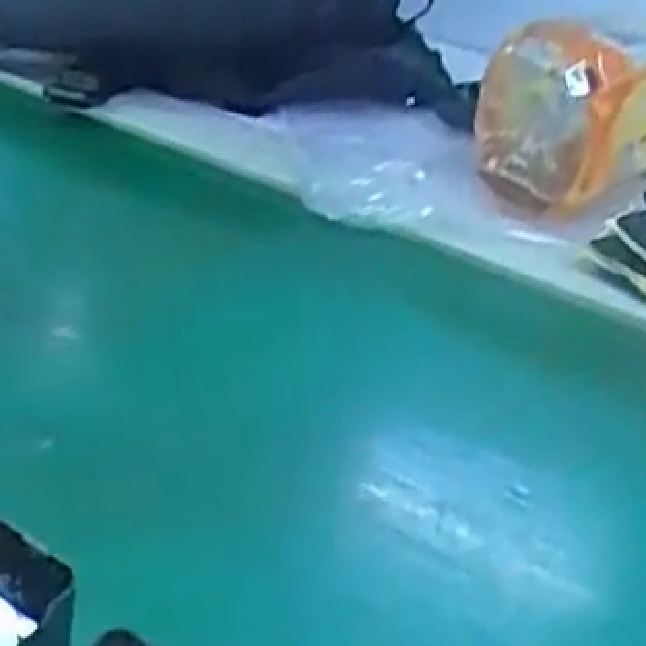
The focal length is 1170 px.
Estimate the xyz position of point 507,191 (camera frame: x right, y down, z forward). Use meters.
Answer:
(0.102, -0.073, 0.657)

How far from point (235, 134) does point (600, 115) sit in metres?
0.233

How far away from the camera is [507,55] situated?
650mm

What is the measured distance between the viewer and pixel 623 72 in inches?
24.18

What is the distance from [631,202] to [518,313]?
8.7 centimetres

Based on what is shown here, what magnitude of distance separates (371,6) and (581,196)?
25.3 centimetres

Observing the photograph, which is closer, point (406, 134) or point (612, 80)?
point (612, 80)

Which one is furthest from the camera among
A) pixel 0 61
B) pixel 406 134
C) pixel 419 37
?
pixel 419 37

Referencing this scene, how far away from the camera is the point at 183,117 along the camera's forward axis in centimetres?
73.9

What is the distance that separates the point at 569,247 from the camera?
627mm

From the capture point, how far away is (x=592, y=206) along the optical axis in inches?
24.85

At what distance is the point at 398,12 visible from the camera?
833 millimetres

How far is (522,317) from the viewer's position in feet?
1.982

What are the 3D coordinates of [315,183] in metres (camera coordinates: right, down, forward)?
(-0.004, -0.077, 0.651)

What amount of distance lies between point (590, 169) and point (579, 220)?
0.104 feet

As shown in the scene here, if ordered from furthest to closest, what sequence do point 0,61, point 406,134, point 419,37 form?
point 419,37 → point 0,61 → point 406,134

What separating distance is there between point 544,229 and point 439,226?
0.056m

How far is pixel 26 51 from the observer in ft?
2.527

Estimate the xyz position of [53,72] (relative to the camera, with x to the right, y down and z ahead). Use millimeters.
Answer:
(-182, -168, 799)

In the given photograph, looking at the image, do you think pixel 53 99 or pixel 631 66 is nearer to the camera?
pixel 631 66

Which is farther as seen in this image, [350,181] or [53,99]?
[53,99]

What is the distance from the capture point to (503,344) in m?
0.636

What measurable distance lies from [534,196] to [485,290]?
0.070 metres
